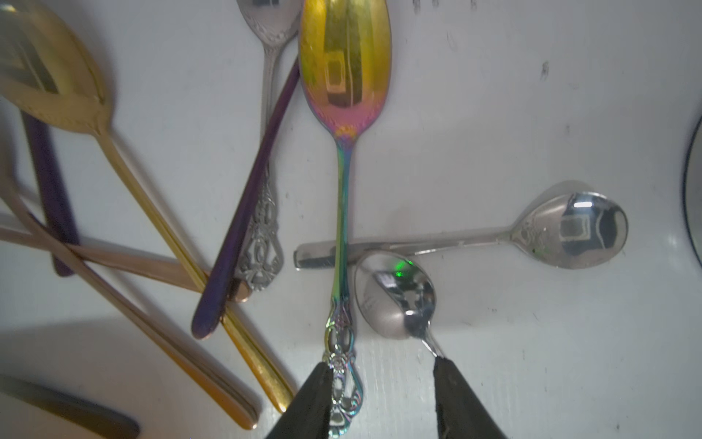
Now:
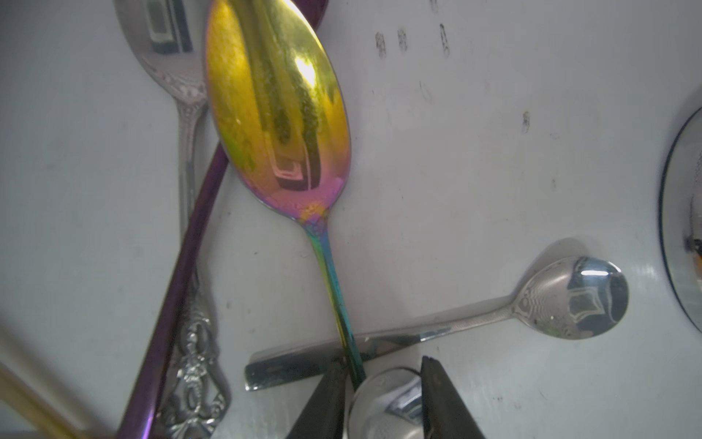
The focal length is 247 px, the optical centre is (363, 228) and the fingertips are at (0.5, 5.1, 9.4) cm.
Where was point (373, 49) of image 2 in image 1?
[409, 5]
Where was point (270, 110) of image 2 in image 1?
[332, 37]
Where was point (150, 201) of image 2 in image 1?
[242, 114]
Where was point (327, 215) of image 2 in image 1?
[358, 136]
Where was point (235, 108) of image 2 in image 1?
[311, 37]
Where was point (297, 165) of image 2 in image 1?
[343, 80]
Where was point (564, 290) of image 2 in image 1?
[558, 217]
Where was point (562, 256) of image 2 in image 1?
[564, 193]
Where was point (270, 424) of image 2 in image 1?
[309, 295]
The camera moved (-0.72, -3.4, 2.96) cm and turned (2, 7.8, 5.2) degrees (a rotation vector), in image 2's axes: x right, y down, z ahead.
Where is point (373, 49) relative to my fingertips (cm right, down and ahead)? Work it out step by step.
Same point in image 1: (409, 5)
Lens distortion: small, but non-square pixels can throw off triangulation
Depth ≈ 10.9 cm
Right of the camera ≈ 0.4 cm
Down from the camera ≈ -7.4 cm
From the fingertips = (right, down, depth) - fingertips = (0.4, -7.4, 10.9) - (0.5, 5.1, 9.4) = (-0.1, -12.5, 1.5) cm
Is that point where the fingertips would close? no
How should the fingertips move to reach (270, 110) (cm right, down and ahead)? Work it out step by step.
Same point in image 1: (332, 37)
Lens distortion: small, but non-square pixels can throw off triangulation
Depth ≈ 7.8 cm
Right of the camera ≈ -2.9 cm
Down from the camera ≈ -3.5 cm
From the fingertips = (right, down, depth) - fingertips = (-2.9, -3.5, 7.8) - (0.5, 5.1, 9.4) = (-3.4, -8.6, -1.6) cm
Is that point where the fingertips would close? no
